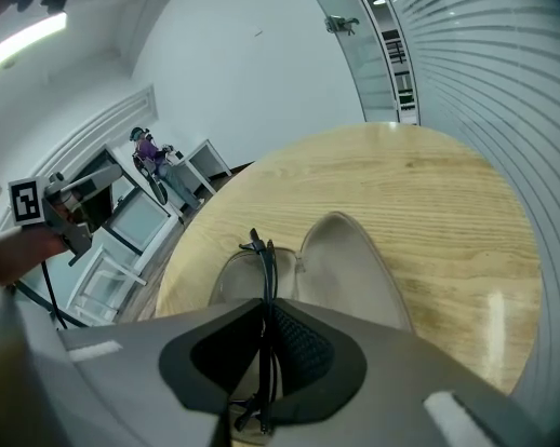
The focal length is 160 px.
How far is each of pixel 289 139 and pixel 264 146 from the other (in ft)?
1.247

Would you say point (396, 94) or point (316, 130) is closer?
point (396, 94)

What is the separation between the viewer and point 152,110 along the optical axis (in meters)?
2.032

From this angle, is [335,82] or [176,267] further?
[335,82]

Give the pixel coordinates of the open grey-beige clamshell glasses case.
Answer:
[352,260]

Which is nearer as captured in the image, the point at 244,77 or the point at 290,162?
the point at 290,162

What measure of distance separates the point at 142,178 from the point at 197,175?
1064mm

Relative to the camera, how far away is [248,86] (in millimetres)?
1486

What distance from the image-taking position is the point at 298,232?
0.700ft

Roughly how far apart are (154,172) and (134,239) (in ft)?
4.443

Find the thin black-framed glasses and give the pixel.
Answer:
(265, 260)

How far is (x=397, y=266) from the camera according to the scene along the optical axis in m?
0.130

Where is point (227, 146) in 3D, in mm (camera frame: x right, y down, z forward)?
(-805, -1208, 2297)

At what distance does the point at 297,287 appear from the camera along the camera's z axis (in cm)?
16.7

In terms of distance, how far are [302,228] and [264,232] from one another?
0.204 feet

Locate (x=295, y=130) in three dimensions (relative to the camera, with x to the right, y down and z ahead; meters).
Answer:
(0.200, -1.117, 1.781)

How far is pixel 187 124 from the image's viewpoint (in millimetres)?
2148

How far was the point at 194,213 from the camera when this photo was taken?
8.231ft

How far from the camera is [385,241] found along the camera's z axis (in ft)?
0.492
